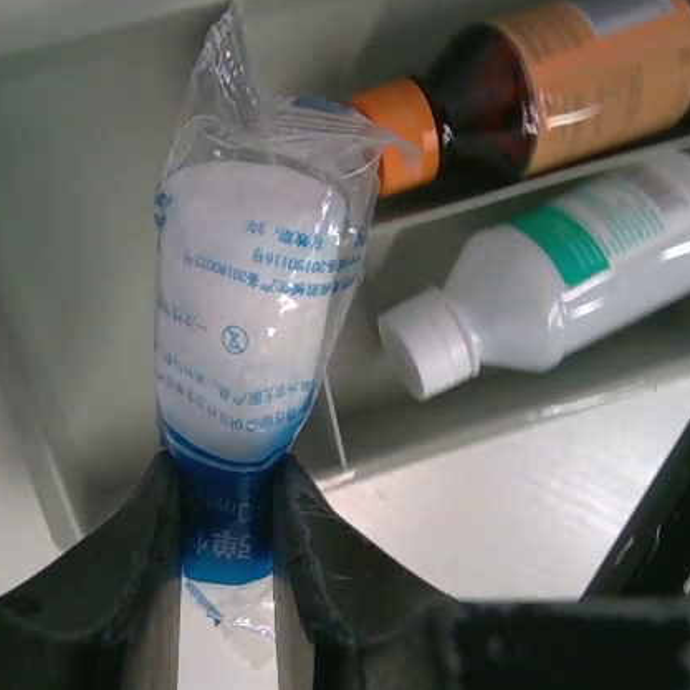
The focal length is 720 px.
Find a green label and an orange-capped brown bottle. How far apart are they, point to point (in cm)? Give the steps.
Green label: pixel (576, 253), depth ≈ 19.8 cm
Orange-capped brown bottle: pixel (571, 76), depth ≈ 18.3 cm
Difference across the image ≈ 4.4 cm
Depth difference = 19.8 − 18.3 = 1.5 cm
Straight-line distance = √(difference across the image² + depth difference²) = √(4.4² + 1.5²) = 4.6 cm
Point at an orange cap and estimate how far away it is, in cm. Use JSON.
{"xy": [391, 105], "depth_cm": 18.8}
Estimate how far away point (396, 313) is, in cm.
21.4
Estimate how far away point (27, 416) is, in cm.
19.7
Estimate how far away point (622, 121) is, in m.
0.19
